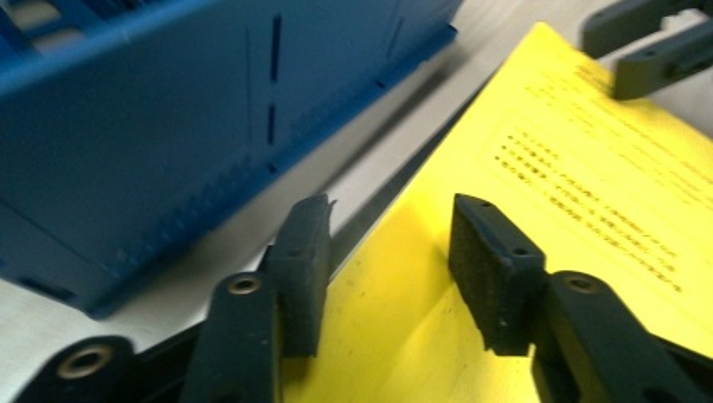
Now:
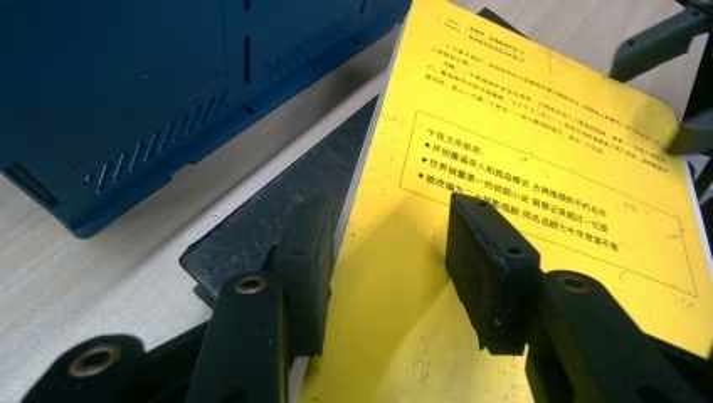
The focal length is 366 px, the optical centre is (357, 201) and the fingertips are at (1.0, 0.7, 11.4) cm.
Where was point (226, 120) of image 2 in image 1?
[247, 182]
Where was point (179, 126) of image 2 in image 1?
[199, 198]
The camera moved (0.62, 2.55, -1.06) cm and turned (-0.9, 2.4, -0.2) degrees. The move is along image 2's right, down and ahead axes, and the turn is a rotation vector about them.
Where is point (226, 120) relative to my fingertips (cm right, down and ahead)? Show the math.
Same point in image 1: (247, 182)
Lens distortion: small
Corrected for the turn = (247, 182) rotated by (0.9, -2.4, 0.2) degrees = (230, 176)
Disparity in y = 176 − 120 = 56 px
Pixels from centre = 176 − 201 = -25 px
Depth = (focal length × move down − pixels from centre × move ahead) ÷ disparity = (366 × 2.55 − (-25) × (-1.06)) ÷ 56 = (933.3 − 26.5) ÷ 56 = 906.8 ÷ 56 = 16.2 cm
Right of the camera = (x − centre x) × depth ÷ focal length = (226 − 357) × 16.2 ÷ 366 = -5.8 cm
Down from the camera = (y − centre y) × depth ÷ focal length = (120 − 201) × 16.2 ÷ 366 = -3.6 cm
Offset = (right, down, depth) − fingertips = (-5.8, -3.6, 16.2) − (1.0, 0.7, 11.4) = (-6.8, -4.3, 4.8) cm
Would the fingertips close on that exact spot? no
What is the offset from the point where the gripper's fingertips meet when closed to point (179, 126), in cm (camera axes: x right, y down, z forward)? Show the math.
Same point in image 1: (199, 198)
Lens distortion: small
Corrected for the turn = (199, 198) rotated by (0.9, -2.4, 0.2) degrees = (180, 192)
Disparity in y = 192 − 126 = 66 px
Pixels from centre = 192 − 201 = -9 px
Depth = (focal length × move down − pixels from centre × move ahead) ÷ disparity = (366 × 2.55 − (-9) × (-1.06)) ÷ 66 = (933.3 − 9.54) ÷ 66 = 923.76 ÷ 66 = 14.0 cm
Right of the camera = (x − centre x) × depth ÷ focal length = (179 − 357) × 14.0 ÷ 366 = -6.8 cm
Down from the camera = (y − centre y) × depth ÷ focal length = (126 − 201) × 14.0 ÷ 366 = -2.9 cm
Offset = (right, down, depth) − fingertips = (-6.8, -2.9, 14.0) − (1.0, 0.7, 11.4) = (-7.8, -3.6, 2.6) cm
Would the fingertips close on that exact spot? no
